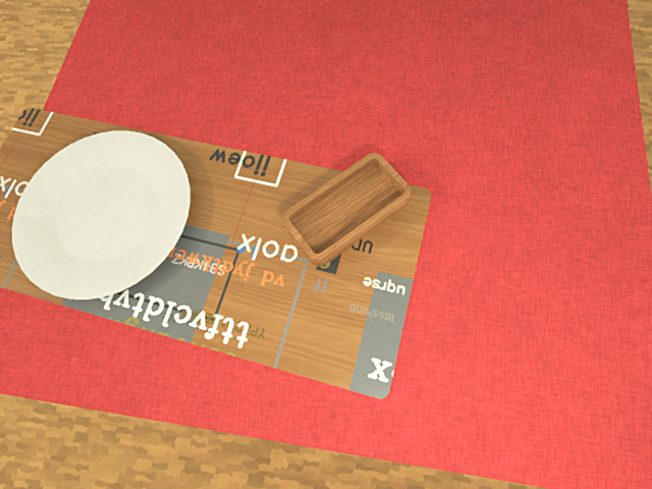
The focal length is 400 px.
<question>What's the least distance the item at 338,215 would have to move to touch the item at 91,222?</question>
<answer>11.7 centimetres.</answer>
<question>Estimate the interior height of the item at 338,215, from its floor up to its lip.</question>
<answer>1.8 centimetres.</answer>
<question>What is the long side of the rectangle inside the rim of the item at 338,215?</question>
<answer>12.6 centimetres.</answer>
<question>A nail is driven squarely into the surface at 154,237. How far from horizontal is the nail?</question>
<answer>74°.</answer>
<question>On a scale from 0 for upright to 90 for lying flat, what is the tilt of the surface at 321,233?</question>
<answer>90°.</answer>
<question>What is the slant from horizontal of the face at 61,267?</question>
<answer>15°.</answer>
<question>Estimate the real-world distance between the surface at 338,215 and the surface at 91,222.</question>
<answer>30.8 centimetres.</answer>
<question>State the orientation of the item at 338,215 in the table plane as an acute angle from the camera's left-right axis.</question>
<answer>36°.</answer>
